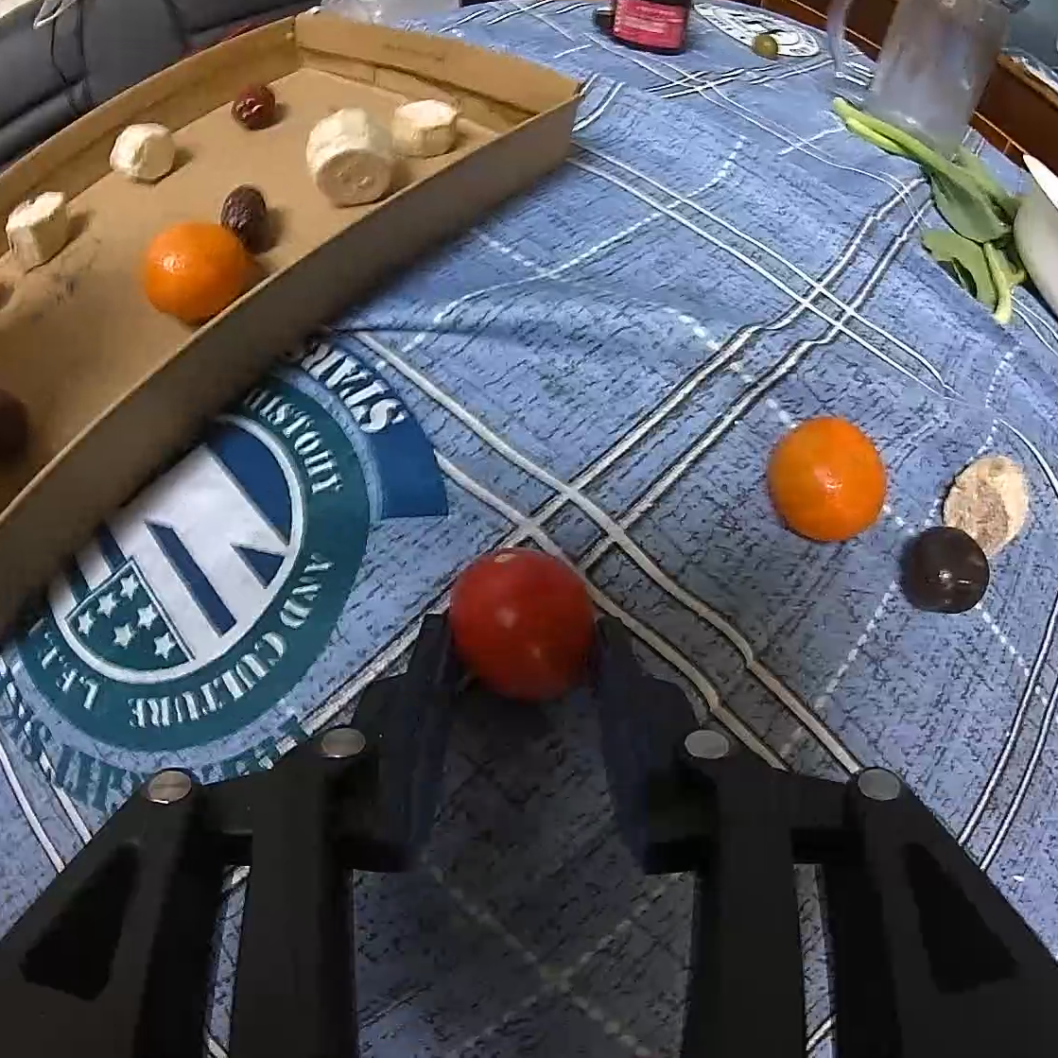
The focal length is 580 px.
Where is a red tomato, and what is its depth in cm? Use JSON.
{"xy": [522, 612], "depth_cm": 10.7}
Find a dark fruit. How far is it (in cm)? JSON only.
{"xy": [947, 573], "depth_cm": 12.4}
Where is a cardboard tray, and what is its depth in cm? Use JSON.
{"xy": [86, 454], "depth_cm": 11.4}
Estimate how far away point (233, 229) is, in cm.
17.3
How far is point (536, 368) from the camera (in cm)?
17.0
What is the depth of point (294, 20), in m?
0.243
